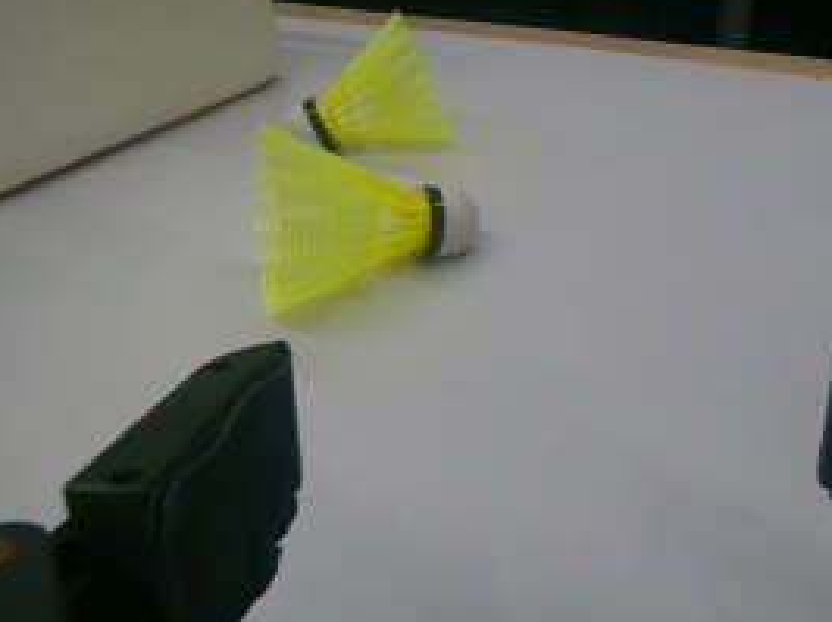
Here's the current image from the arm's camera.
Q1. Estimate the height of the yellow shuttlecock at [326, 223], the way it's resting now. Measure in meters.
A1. 0.051 m

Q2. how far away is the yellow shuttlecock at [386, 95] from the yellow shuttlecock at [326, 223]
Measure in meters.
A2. 0.131 m

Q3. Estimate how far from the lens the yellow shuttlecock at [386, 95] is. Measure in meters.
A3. 0.332 m

